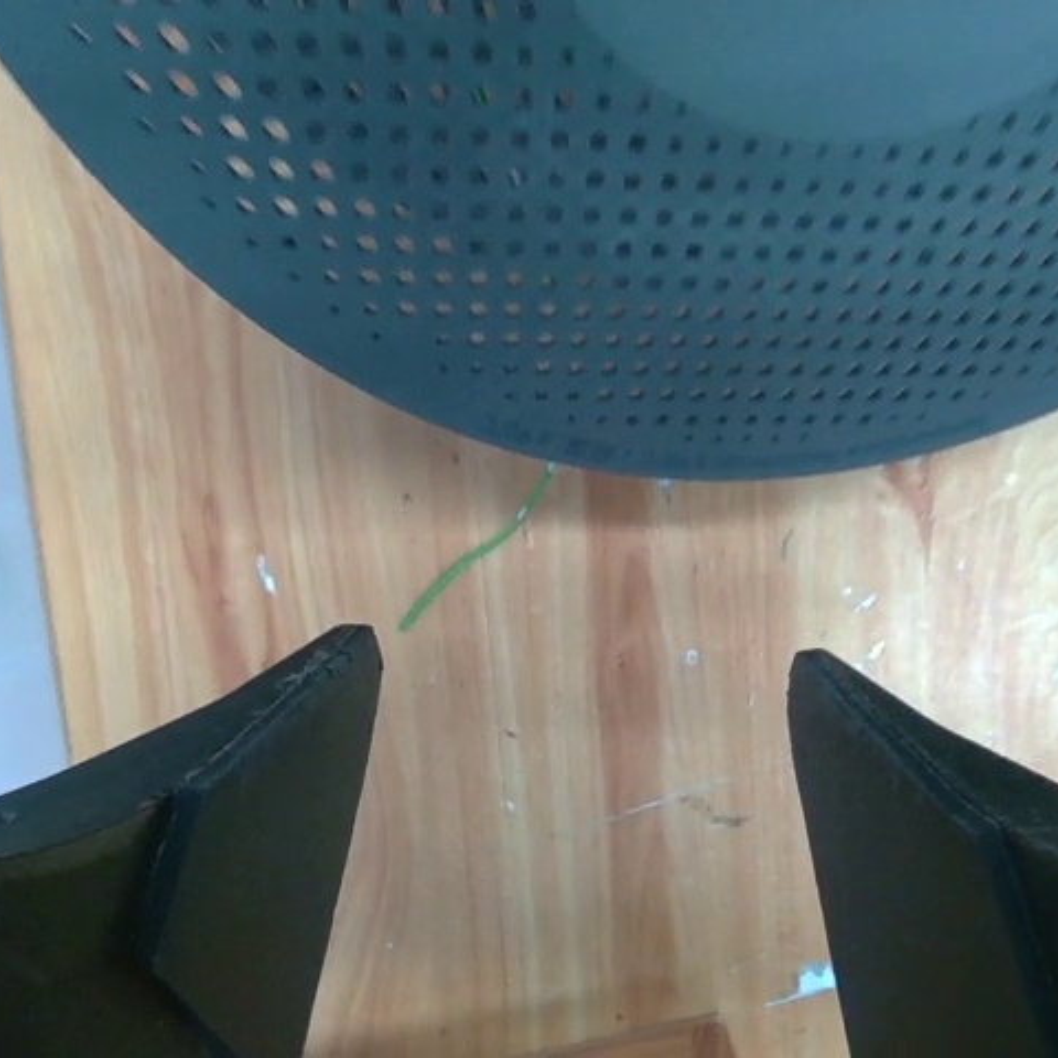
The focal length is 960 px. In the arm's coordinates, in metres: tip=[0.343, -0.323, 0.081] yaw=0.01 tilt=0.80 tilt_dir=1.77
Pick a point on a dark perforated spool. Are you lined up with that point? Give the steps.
Dark perforated spool: at (649, 287)
Where the gripper would land if it went straight down: (642, 594)
Gap right in the image ≈ 0.013 m
Gap up in the image ≈ 0.054 m
Image right, in the arm's axes = (cos(yaw), sin(yaw)) = (cos(0.01), sin(0.01)) = (1.000, 0.010)
Image up, in the arm's axes = (-sin(yaw), cos(yaw)) = (-0.010, 1.000)
Move = gap right × image right + gap up × image up = 0.013 × (1.000, 0.010) + 0.054 × (-0.010, 1.000) = (0.012, 0.054) m
Goal = tip + move = (0.343, -0.323) + (0.012, 0.054) = (0.355, -0.269) m
Distance to move = √(0.012² + 0.054²) = 0.055 m
Lined up (within 0.02 m)? 0.055 ≥ 0.02, so no
